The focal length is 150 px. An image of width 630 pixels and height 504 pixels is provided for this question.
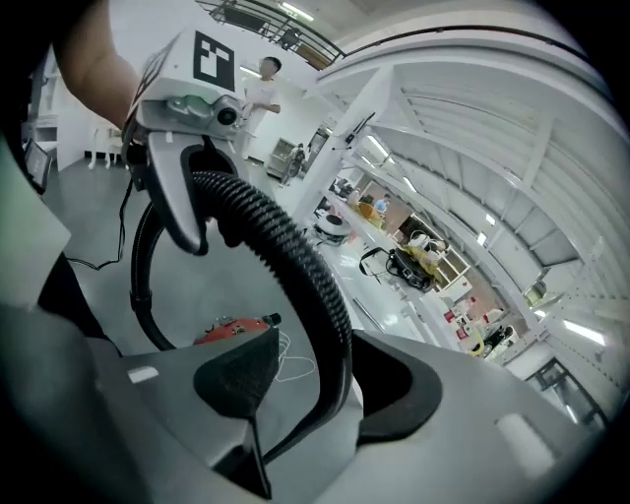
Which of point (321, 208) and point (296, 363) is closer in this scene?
point (296, 363)

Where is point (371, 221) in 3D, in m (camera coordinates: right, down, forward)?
(0.611, -0.371, 1.534)

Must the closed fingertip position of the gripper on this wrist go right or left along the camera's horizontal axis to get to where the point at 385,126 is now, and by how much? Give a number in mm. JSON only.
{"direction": "right", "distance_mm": 612}

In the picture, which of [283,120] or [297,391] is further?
[283,120]

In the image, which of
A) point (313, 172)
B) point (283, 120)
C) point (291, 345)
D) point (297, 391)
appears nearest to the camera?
point (297, 391)

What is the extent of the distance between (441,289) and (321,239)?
517.9 centimetres

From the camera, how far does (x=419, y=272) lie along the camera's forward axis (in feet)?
2.384

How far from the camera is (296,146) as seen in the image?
4.112m

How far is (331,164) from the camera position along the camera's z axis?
1.434 m

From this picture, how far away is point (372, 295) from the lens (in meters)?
1.214

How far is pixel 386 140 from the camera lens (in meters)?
1.245

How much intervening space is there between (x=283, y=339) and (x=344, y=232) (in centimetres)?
112.2

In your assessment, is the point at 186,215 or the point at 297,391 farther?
the point at 297,391

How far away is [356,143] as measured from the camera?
1.280 metres

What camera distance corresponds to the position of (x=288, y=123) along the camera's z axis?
11.328 feet

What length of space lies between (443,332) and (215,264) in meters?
1.519

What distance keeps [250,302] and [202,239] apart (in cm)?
101.1

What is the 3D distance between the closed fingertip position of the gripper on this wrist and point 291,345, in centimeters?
100.3

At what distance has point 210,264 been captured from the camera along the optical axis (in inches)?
38.64

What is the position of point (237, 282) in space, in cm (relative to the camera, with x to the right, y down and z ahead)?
(-57.6, 19.2, 103.1)

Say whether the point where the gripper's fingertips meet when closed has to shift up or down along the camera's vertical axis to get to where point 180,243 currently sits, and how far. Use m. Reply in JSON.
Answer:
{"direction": "up", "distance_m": 0.063}

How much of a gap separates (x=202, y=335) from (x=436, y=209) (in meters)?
1.476

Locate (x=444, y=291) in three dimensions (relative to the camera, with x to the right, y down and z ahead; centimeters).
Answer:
(435.9, 120.2, 402.8)

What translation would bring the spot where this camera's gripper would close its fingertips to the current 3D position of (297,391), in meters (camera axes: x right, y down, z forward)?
(-0.097, 0.759, 0.604)

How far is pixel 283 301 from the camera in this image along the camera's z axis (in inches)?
45.37

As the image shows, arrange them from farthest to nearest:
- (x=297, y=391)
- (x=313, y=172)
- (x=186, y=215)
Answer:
(x=313, y=172) > (x=297, y=391) > (x=186, y=215)

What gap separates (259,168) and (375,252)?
4102 mm
